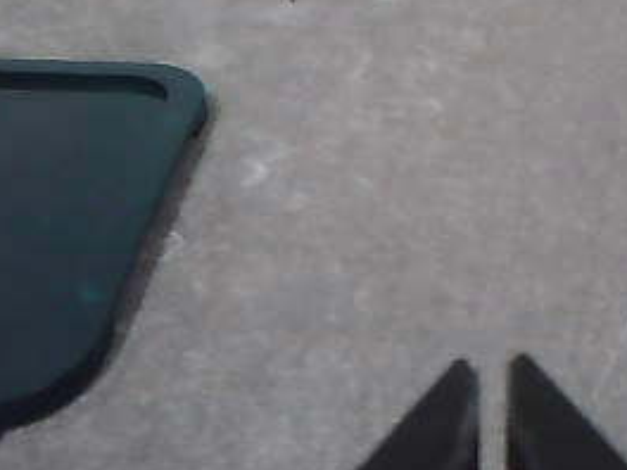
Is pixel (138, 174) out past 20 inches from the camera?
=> no
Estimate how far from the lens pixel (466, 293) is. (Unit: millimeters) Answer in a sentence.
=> From the lens, pixel (466, 293) is about 306 millimeters away.
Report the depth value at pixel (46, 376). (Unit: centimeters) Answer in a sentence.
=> The camera is separated from pixel (46, 376) by 28.2 centimeters.
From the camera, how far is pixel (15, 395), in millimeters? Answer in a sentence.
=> Measured from the camera, pixel (15, 395) is 279 millimeters away.
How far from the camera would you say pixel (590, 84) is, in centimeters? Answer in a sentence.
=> The range from the camera to pixel (590, 84) is 39.3 centimeters.
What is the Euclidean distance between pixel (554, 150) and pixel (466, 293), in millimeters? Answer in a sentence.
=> distance from pixel (554, 150) to pixel (466, 293) is roughly 80 millimeters
